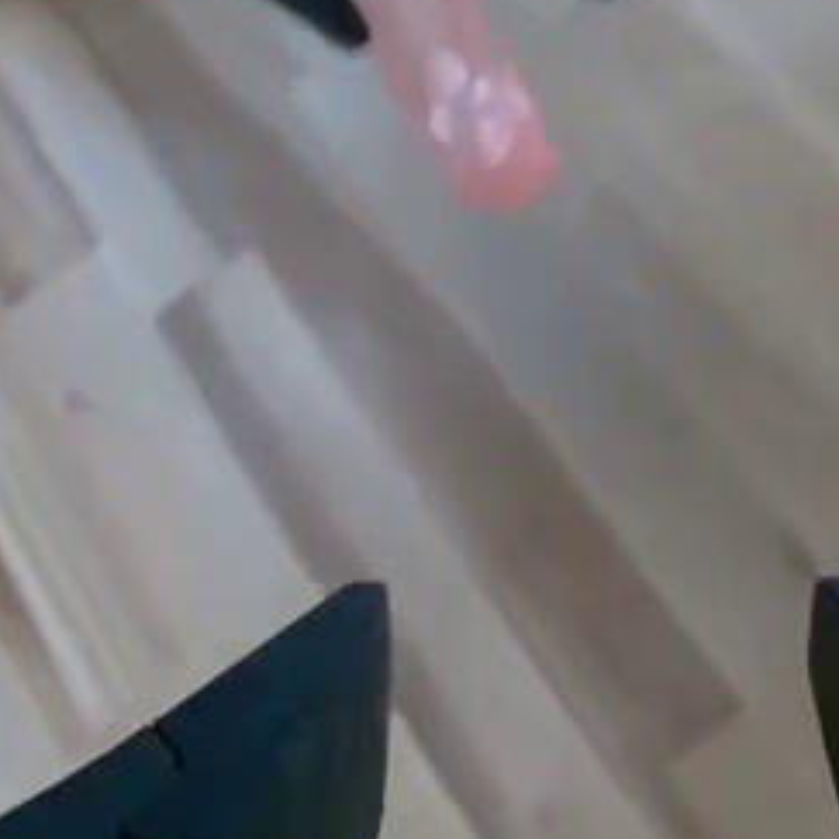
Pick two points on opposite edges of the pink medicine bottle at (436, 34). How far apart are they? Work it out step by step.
Physical size ~ 2.2 cm
Endpoints: (379, 65), (483, 10)
Size in the image = sqrt((483 - 379)**2 + (65 - 10)**2) = 118 px
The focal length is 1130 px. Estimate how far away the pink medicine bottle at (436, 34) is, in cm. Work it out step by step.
Depth = focal length * physical size / size in the image = 1130 * 2.2 / 118 = 21.1 cm
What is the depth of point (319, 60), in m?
0.422
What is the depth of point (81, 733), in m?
0.362
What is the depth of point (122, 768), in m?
0.068
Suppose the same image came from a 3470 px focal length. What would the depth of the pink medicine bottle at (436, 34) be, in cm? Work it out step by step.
Depth = focal length * physical size / size in the image = 3470 * 2.2 / 118 = 64.7 cm
